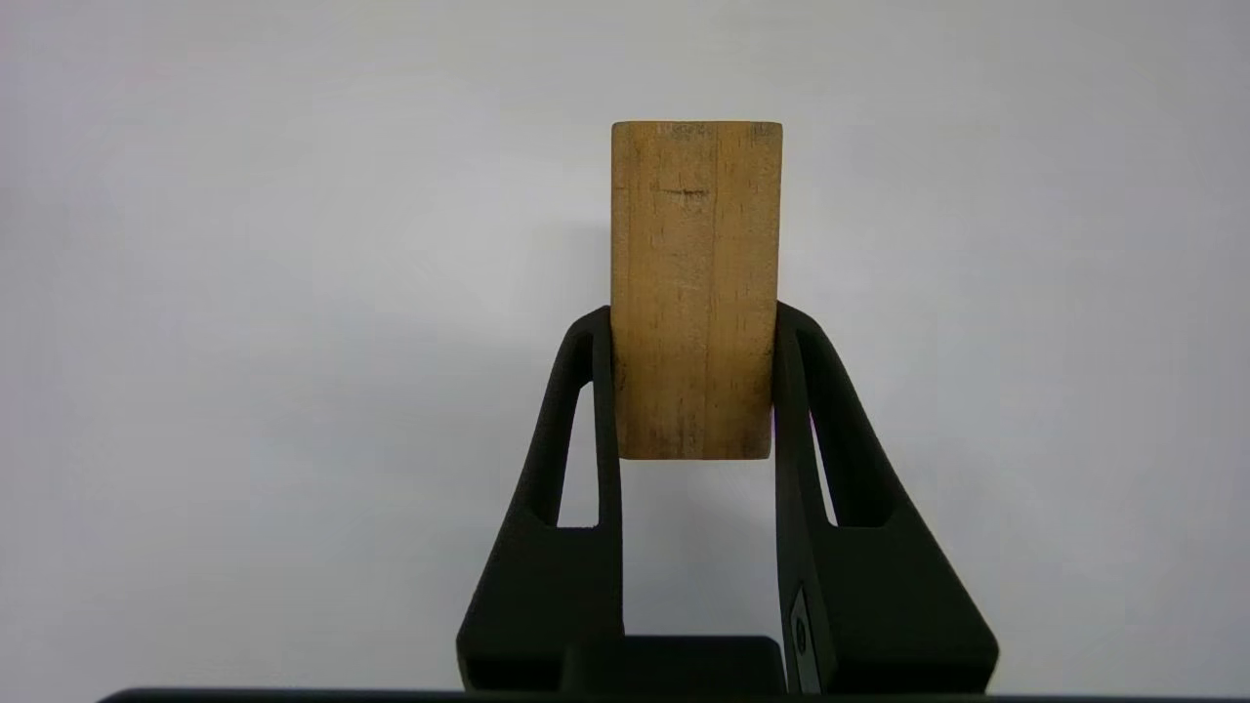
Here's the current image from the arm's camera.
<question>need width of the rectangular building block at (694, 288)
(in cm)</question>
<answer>3.2 centimeters wide.</answer>
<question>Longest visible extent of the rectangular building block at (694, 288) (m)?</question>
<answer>Maybe 0.065 meters.</answer>
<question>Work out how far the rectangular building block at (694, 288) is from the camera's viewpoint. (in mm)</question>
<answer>About 121 millimeters.</answer>
